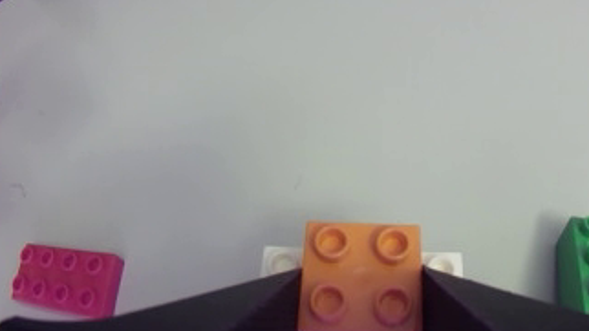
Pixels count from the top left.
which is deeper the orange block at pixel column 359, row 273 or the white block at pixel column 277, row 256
The white block.
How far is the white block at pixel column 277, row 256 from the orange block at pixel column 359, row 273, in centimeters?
I'd say 3.7 cm.
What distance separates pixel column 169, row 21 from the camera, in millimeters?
That's 295 mm.
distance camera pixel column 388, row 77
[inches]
8.9 in or so.
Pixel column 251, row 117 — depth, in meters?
Approximately 0.222 m.
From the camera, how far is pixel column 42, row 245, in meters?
Somewhere near 0.180 m.
